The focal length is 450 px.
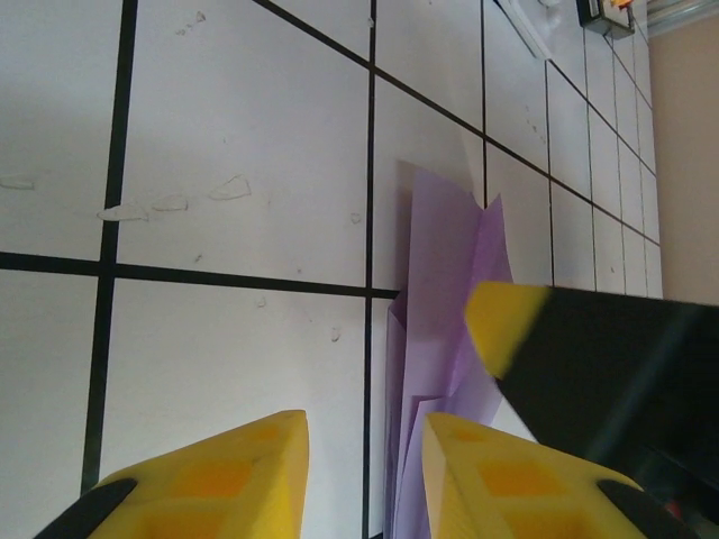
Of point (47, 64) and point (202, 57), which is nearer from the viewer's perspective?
point (47, 64)

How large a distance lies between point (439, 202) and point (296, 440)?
0.172 metres

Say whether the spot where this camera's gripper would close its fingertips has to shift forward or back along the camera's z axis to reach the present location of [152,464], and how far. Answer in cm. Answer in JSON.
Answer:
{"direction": "back", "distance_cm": 2.5}

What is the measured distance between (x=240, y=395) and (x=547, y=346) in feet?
0.314

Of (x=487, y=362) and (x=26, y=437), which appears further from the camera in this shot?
(x=487, y=362)

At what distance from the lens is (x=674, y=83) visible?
0.676 metres

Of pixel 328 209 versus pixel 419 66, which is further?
pixel 419 66

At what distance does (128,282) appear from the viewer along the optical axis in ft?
0.390

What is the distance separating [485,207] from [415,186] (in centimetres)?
6.9

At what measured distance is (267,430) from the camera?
8.0 centimetres

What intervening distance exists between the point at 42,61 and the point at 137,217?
0.140ft

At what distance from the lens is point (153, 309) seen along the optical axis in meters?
0.123

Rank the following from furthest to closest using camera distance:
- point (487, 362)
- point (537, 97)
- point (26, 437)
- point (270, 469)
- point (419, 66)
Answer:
point (537, 97), point (419, 66), point (487, 362), point (26, 437), point (270, 469)

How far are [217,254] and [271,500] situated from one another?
9.2 cm

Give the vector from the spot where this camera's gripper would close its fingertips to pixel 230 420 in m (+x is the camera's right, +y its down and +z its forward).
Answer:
(-0.041, 0.012, 0.044)

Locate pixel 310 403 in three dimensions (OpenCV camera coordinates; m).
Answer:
(-0.017, 0.047, 0.160)

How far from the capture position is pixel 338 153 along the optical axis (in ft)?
0.586

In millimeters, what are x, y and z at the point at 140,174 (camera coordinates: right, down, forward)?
(-60, -27, 123)

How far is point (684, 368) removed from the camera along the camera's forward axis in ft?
0.383

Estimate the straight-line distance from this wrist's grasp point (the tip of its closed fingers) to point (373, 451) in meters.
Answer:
0.097

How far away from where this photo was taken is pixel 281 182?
157 mm

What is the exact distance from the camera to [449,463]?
69 mm

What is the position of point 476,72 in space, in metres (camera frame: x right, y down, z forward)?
(0.072, -0.121, 0.267)

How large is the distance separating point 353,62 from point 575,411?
0.157 meters

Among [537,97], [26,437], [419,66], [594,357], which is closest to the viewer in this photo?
[26,437]

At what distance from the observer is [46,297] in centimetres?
10.5

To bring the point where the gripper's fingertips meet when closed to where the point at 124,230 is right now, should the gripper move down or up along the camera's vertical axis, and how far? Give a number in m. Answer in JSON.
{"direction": "up", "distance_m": 0.045}
